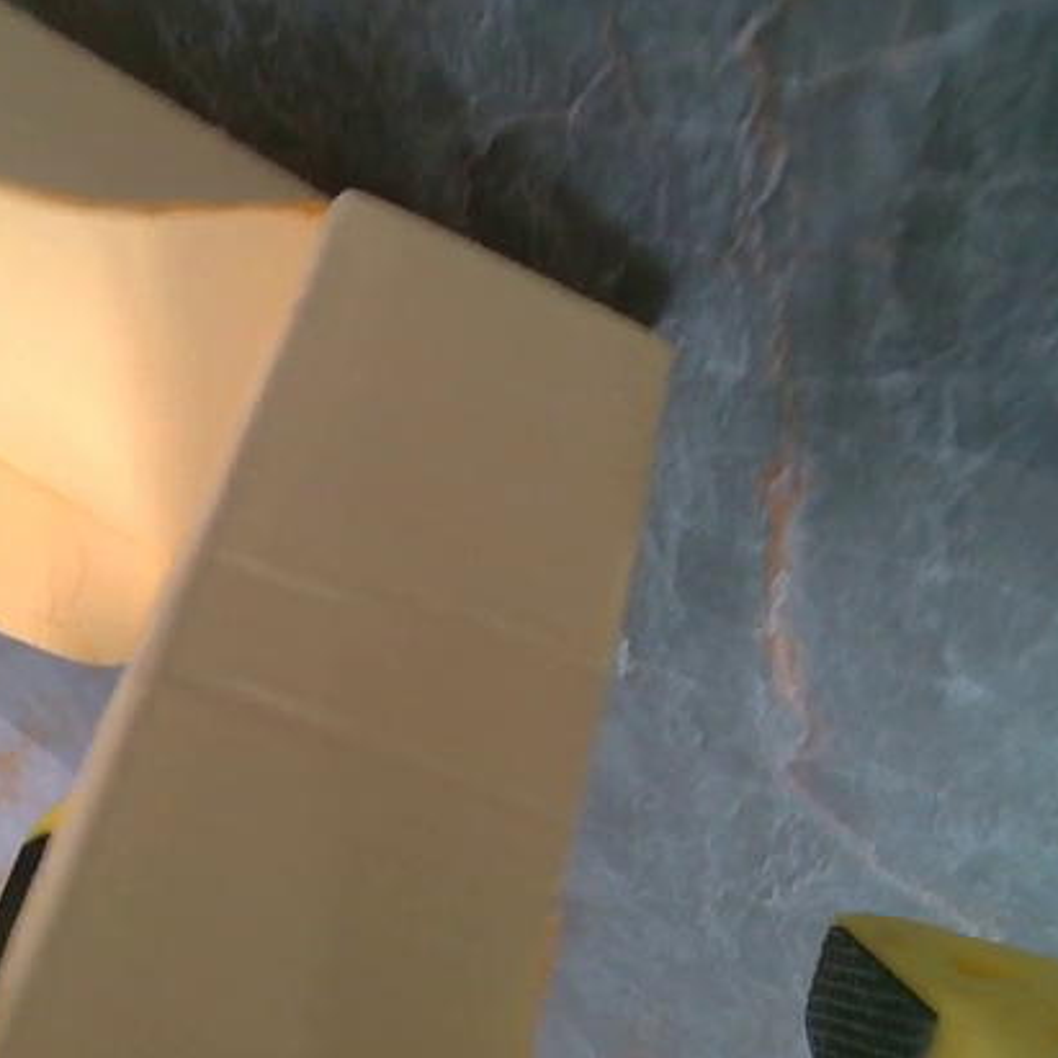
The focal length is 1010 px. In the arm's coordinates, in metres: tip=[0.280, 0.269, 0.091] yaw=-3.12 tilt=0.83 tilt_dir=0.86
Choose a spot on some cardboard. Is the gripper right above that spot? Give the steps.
Cardboard: pixel (269, 992)
Spot straight below the gripper: (756, 436)
Error right in the picture ≈ -0.005 m
Error up in the picture ≈ 0.012 m, ignoring height (the point only appears below the landing spot because of the viewpoint)
Picture right, in the arm's axes = (cos(yaw), sin(yaw)) = (cos(-3.12), sin(-3.12)) = (-1.000, -0.022)
Picture up, in the arm's axes = (-sin(yaw), cos(yaw)) = (0.022, -1.000)
Move = error right × picture right + error up × picture up = -0.005 × (-1.000, -0.022) + 0.012 × (0.022, -1.000) = (0.005, -0.012) m
New position = tip + move = (0.280, 0.269) + (0.005, -0.012) = (0.285, 0.257) m
Distance to move = √(0.005² + (-0.012)²) = 0.013 m
Lined up (within 0.02 m)? 0.013 < 0.02, so yes
